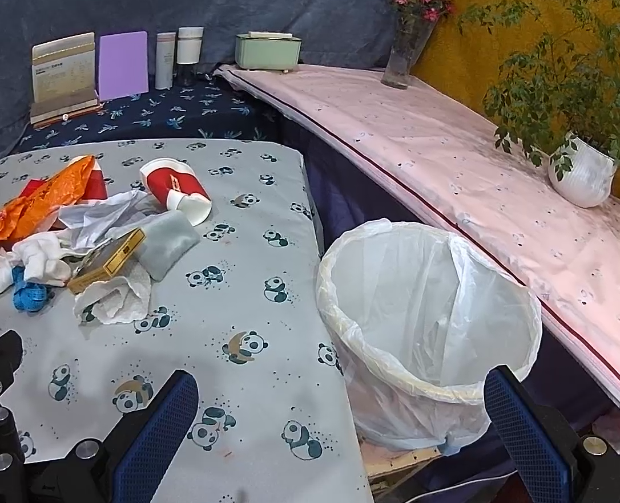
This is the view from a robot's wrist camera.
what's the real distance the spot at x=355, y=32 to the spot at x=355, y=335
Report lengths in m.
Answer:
1.256 m
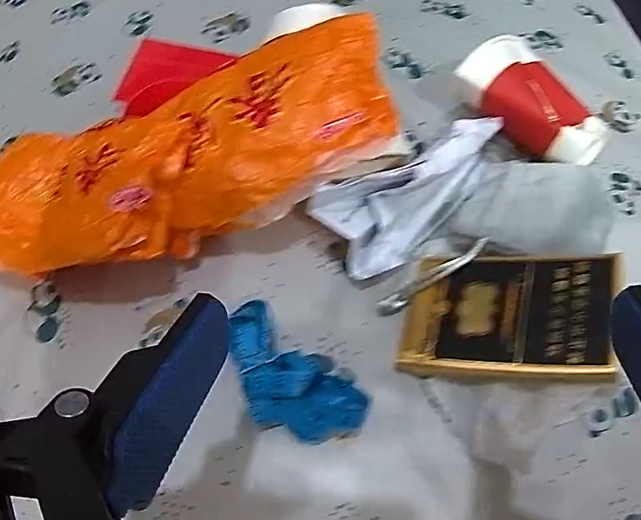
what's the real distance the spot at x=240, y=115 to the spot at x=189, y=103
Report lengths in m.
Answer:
0.034 m
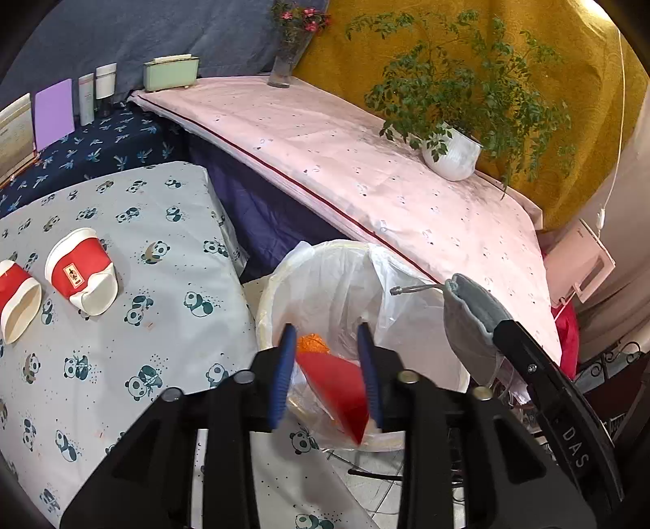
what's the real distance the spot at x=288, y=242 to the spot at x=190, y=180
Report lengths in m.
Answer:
0.370 m
